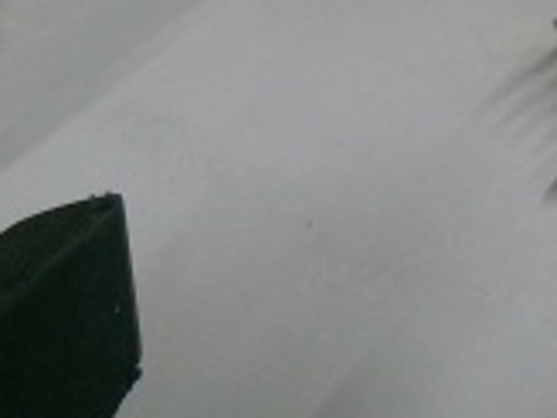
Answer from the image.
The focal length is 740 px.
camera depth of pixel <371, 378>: 5.4 inches
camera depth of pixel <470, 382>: 5.3 inches
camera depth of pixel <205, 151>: 6.8 inches
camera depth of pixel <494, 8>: 7.6 inches
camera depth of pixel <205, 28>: 7.7 inches
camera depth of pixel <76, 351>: 3.2 inches
